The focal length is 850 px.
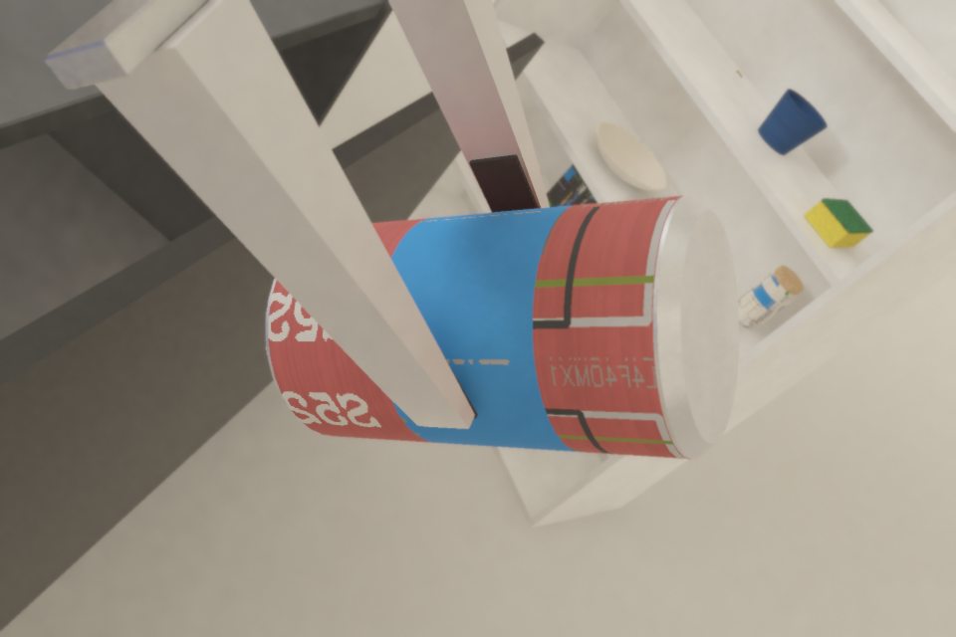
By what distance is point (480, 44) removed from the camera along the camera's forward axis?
0.216 meters

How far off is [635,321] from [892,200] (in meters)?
1.402

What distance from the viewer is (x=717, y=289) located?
21.7 cm

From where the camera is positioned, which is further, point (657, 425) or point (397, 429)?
point (397, 429)

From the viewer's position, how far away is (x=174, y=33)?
0.442ft

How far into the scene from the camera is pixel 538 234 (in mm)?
210

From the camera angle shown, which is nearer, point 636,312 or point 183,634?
point 636,312

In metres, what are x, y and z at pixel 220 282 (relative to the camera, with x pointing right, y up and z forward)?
(-0.190, 0.027, 0.626)

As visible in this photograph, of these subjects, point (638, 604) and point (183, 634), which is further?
point (638, 604)

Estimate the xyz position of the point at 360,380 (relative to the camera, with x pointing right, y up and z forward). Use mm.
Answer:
(-31, -17, 228)

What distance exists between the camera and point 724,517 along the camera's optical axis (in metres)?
2.009

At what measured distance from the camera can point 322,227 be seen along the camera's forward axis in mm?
160

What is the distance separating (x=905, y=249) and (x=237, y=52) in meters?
1.187

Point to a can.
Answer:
[546, 330]

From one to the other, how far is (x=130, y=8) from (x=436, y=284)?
10.3cm

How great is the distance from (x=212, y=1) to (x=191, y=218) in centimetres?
142.7

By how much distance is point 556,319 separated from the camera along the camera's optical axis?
19.7 centimetres

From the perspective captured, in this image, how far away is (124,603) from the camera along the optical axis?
3.611 feet
